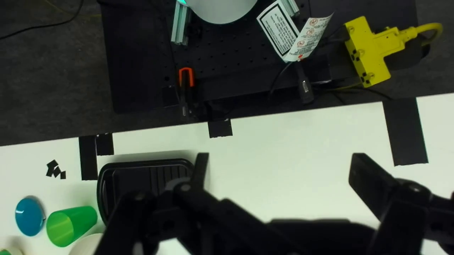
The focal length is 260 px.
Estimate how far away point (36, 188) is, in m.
0.677
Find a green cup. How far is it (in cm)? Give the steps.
Location: (70, 221)
Edges: (62, 210), (80, 236)
Size in the image = sqrt((80 - 62)^2 + (236 - 210)^2) = 32 px
Physical size: about 7.0 cm
Depth = focal length * physical size / size in the image = 260 * 7.0 / 32 = 56.9 cm
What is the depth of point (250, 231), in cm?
8.3
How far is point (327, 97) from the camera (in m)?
1.194
